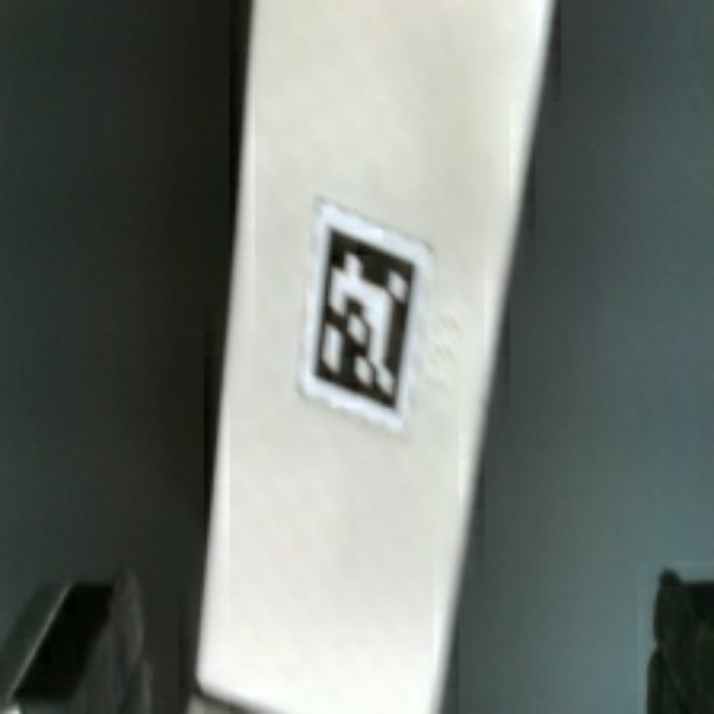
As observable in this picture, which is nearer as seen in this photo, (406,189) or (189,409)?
(406,189)

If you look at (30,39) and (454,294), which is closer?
(454,294)

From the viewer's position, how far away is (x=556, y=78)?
0.16 m

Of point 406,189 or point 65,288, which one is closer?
point 406,189

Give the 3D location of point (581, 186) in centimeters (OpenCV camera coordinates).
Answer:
(7.3, -3.1, 16.8)

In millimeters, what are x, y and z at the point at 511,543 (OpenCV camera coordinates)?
(55, 40, 185)

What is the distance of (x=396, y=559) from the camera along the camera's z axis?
0.457 ft

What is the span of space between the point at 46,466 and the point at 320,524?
4.29 inches

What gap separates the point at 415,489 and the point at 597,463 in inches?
3.26

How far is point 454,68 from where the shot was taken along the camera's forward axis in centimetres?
11.9

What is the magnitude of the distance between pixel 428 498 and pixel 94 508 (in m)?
0.12

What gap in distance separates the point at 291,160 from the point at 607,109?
107 millimetres

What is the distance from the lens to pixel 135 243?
168 mm

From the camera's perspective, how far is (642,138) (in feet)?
0.55

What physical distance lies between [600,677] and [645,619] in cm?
2.0

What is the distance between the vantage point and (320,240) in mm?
126

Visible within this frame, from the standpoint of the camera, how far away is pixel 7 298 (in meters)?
0.17

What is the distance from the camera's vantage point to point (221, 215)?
0.545ft

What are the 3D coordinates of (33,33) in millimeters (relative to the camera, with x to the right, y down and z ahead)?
(-104, -56, 159)

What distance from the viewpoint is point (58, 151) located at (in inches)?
6.46

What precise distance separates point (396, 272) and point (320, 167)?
0.02 m
